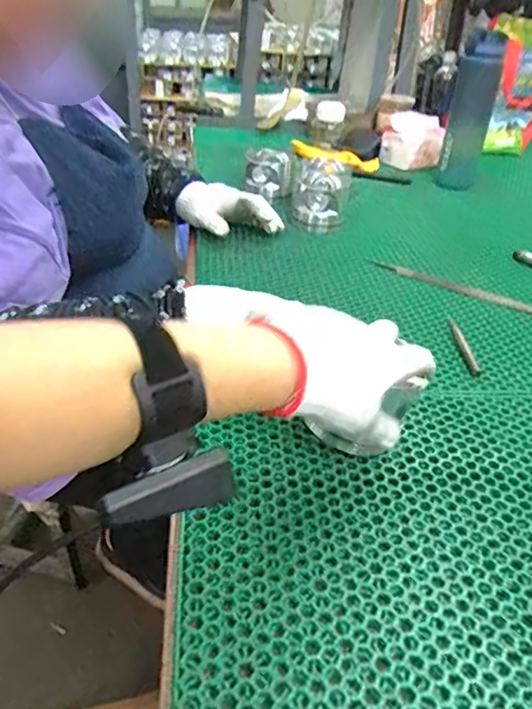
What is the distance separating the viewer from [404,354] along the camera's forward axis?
40.3cm

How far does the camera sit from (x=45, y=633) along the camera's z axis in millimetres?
1029

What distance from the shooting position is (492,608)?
0.373m

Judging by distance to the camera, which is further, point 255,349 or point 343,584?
point 343,584

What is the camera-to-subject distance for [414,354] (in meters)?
0.406

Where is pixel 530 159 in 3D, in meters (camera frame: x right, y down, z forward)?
(0.623, -0.460, 1.314)

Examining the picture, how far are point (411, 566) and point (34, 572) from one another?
86.1 centimetres

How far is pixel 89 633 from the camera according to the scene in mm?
1054

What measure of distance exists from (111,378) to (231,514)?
20.4 centimetres

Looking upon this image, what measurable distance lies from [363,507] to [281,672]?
0.141 meters

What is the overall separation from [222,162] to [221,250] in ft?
1.933

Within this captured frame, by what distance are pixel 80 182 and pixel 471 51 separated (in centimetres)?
77.0

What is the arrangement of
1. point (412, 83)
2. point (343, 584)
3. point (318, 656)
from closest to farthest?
1. point (318, 656)
2. point (343, 584)
3. point (412, 83)

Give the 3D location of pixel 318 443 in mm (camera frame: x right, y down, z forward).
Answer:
(46, 78, 487)

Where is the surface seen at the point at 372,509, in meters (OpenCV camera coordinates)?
(0.083, 0.121, 0.435)

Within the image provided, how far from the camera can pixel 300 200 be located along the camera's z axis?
2.875 feet

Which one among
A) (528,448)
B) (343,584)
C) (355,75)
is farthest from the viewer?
(355,75)

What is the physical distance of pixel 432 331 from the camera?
654mm

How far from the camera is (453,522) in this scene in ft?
1.413

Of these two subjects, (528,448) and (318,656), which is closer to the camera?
(318,656)

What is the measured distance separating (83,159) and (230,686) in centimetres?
54.8

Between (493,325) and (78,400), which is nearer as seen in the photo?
(78,400)

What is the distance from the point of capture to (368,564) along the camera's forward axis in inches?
15.59
